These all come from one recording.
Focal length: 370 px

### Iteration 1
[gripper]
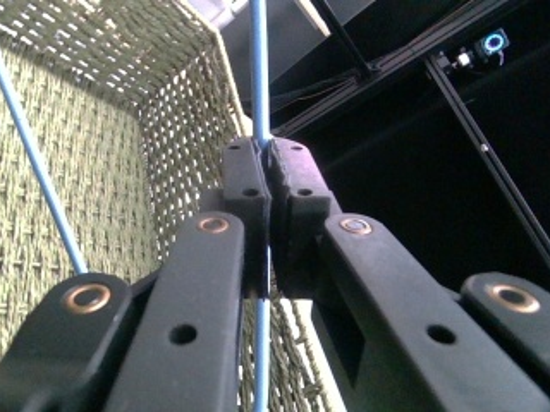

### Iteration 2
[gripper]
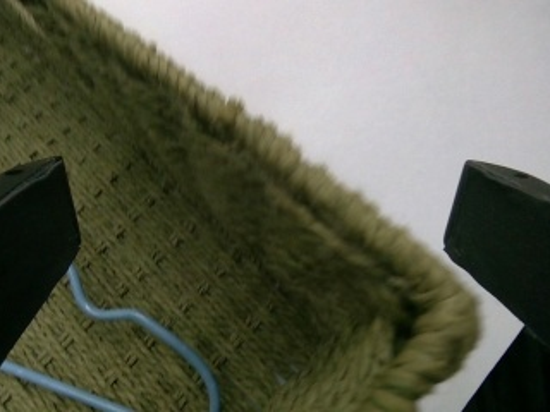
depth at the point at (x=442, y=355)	5.5cm
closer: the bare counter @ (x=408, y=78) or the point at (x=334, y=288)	the point at (x=334, y=288)
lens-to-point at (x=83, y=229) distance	18.4cm
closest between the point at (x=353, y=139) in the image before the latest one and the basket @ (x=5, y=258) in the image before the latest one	the basket @ (x=5, y=258) in the image before the latest one
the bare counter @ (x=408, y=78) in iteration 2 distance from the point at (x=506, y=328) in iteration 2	14.7cm
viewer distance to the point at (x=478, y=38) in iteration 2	25.1cm
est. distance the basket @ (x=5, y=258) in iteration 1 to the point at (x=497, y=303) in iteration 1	22.8cm
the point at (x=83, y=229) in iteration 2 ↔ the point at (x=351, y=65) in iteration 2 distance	18.4cm
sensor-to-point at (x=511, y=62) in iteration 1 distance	130.8cm
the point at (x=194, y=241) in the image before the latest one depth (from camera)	7.4cm
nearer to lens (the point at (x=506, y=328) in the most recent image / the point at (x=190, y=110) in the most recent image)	the point at (x=190, y=110) in the most recent image
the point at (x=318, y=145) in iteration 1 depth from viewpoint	164.4cm
